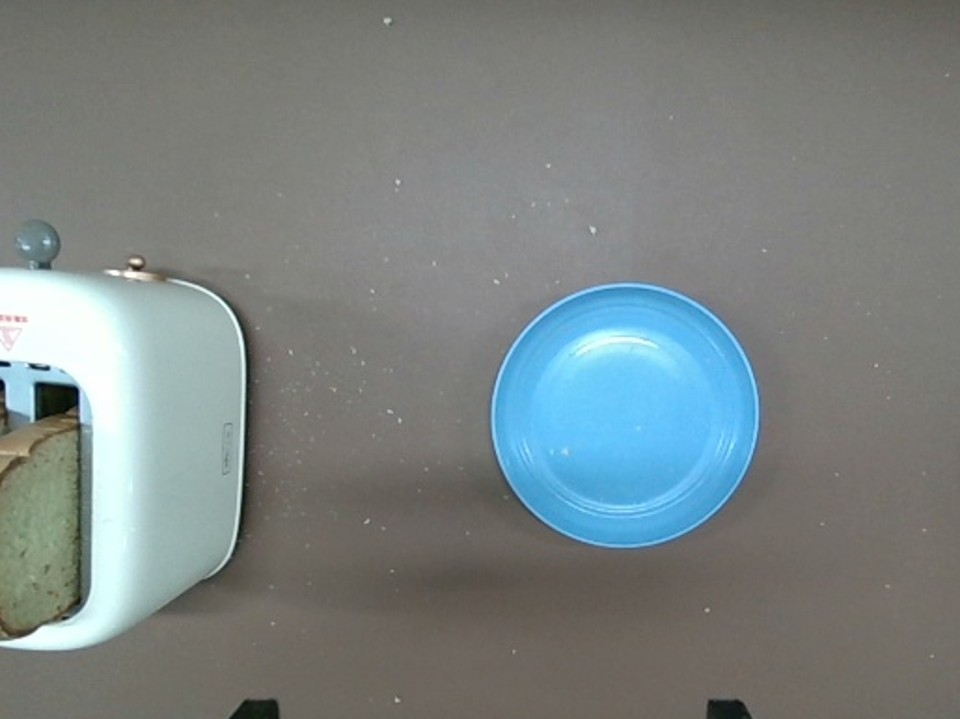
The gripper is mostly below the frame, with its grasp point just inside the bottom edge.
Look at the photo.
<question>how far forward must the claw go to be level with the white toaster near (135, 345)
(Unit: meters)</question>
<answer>0.252 m.</answer>
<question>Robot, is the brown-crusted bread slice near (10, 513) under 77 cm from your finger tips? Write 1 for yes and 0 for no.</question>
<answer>1</answer>
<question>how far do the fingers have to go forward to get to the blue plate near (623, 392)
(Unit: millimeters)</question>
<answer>About 394 mm along the axis.</answer>
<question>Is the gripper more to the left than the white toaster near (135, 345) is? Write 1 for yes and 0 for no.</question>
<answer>0</answer>
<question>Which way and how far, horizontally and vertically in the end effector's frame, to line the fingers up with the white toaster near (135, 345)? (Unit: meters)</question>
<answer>Go 0.221 m left and 0.095 m up.</answer>
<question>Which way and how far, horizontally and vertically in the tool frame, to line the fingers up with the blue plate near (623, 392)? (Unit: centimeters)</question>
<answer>Move 7.2 cm right and 6.6 cm up.</answer>
